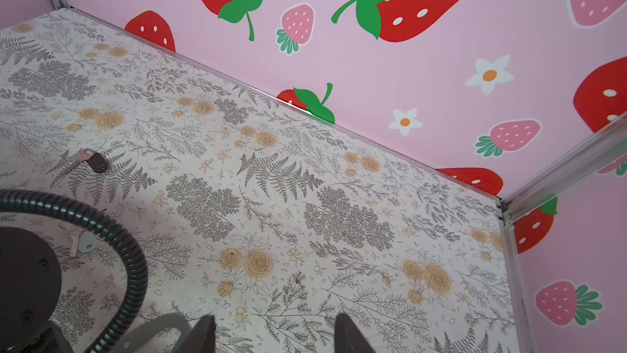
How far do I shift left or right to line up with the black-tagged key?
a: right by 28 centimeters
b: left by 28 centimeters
b: left by 28 centimeters
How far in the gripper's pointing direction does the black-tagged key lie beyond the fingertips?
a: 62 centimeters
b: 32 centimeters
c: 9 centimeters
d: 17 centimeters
b: 32 centimeters
